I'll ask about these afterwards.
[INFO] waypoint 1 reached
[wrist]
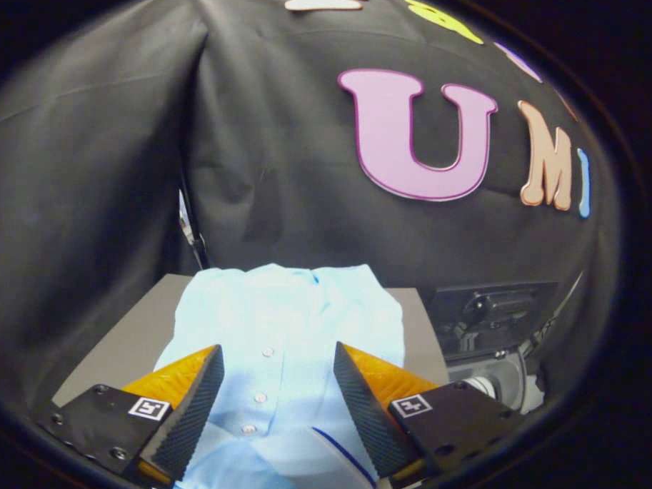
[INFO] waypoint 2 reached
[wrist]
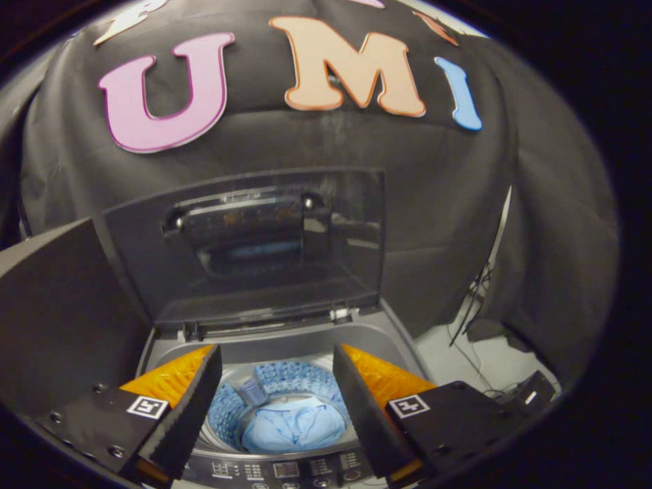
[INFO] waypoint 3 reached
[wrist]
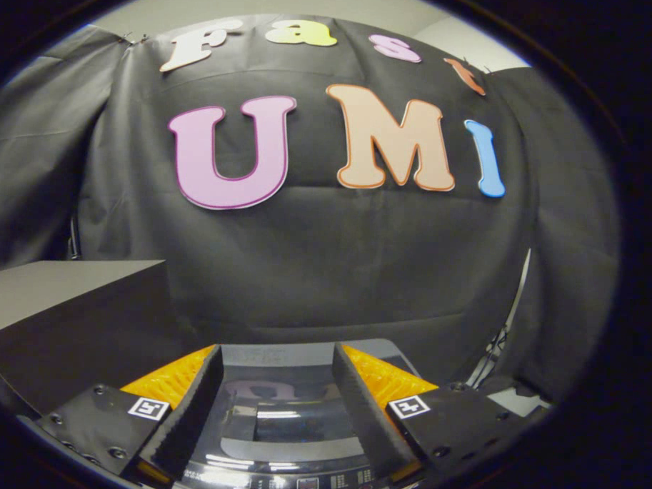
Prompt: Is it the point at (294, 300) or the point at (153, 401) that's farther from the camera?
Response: The point at (294, 300).

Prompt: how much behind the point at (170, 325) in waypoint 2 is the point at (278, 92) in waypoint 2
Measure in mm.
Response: Approximately 82 millimetres.

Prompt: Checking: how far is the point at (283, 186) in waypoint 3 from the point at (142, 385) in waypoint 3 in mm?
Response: Approximately 480 millimetres.

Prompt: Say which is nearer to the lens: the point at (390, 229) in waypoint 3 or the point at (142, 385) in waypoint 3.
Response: The point at (142, 385) in waypoint 3.

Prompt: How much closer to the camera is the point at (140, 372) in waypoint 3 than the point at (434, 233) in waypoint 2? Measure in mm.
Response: 426 millimetres.

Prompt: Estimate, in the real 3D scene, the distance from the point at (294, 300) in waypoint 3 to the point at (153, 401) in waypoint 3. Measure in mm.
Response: Approximately 484 millimetres.

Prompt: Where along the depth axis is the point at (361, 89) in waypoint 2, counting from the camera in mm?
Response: Approximately 383 millimetres.

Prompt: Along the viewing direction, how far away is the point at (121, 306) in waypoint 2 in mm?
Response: Approximately 233 millimetres.

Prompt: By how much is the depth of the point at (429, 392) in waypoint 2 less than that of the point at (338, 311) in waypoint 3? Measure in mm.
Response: 476 millimetres.

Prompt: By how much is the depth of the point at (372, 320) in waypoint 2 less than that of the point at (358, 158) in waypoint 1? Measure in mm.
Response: 70 millimetres.

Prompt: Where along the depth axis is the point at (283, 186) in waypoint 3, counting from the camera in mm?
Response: Approximately 488 millimetres.

